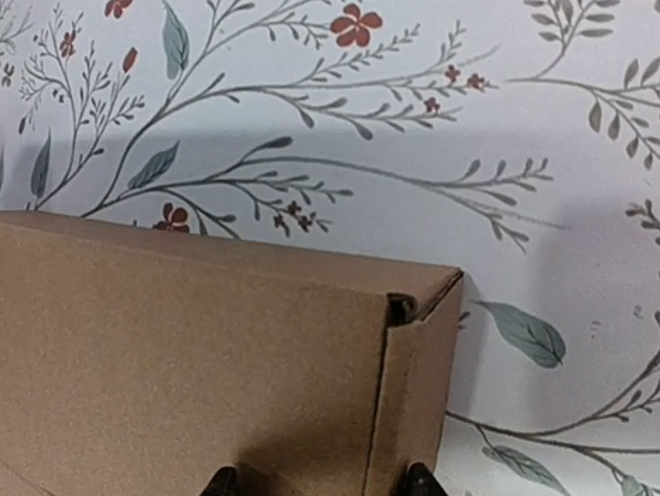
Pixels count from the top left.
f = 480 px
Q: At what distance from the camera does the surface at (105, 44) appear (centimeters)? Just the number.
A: 16.7
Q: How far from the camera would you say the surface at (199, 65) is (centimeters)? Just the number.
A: 14.8
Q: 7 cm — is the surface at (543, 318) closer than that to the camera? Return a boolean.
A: False
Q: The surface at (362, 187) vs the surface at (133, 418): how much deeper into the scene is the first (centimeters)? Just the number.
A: 2.3
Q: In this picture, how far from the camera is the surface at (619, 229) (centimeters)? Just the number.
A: 10.3
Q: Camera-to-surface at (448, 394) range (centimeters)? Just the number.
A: 12.5
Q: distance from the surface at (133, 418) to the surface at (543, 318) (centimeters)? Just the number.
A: 10.5
